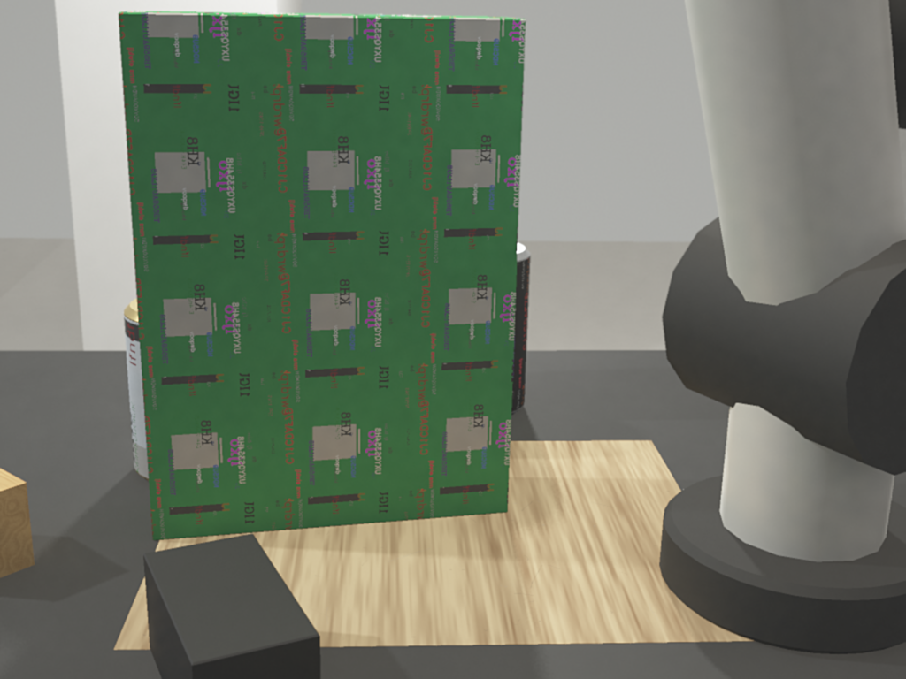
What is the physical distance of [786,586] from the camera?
0.519m

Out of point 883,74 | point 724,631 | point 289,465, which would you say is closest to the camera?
point 883,74

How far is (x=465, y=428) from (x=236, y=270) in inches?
6.26

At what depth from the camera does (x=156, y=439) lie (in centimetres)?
60.4

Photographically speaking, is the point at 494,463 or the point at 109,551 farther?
the point at 494,463

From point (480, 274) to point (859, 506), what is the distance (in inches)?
9.00

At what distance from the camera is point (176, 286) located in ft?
1.910

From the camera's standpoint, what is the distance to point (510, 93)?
0.590 meters

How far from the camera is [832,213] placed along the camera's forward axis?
0.478 meters

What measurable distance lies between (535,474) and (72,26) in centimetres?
158.6

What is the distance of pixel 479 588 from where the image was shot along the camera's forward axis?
0.578 m

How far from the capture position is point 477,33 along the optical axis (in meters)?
0.577

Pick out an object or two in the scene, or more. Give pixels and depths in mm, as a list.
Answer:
- block (226, 614): 455 mm

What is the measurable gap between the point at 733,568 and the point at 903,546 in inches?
3.69

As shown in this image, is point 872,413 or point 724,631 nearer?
point 872,413

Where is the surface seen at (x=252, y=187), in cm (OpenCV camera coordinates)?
(-10.3, -7.8, 57.6)

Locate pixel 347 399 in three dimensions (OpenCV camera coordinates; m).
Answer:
(-0.059, 0.033, 0.621)

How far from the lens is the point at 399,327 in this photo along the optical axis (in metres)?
0.615
